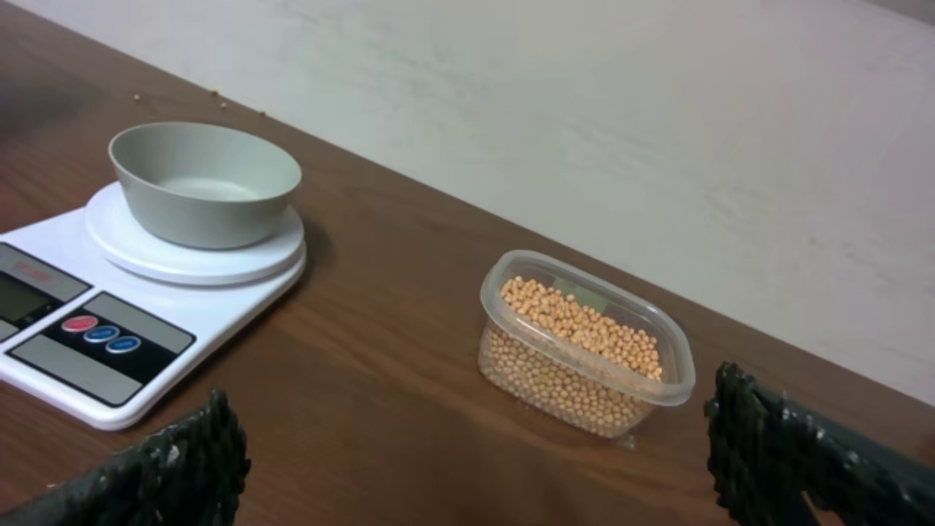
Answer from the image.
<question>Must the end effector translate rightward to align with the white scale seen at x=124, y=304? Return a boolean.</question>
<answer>False</answer>
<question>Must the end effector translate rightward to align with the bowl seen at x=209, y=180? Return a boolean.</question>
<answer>False</answer>
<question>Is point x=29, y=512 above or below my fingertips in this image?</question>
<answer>Below</answer>
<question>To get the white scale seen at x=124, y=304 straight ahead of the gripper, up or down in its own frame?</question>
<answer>Down</answer>
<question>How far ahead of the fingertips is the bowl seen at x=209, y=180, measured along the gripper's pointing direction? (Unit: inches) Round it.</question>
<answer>12 in</answer>
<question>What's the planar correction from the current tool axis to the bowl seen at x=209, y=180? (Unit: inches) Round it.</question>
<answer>8 in left and 1 in down</answer>
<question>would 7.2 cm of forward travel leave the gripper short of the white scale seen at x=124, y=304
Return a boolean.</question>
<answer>True</answer>
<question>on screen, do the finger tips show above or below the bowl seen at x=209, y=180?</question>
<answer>Below</answer>
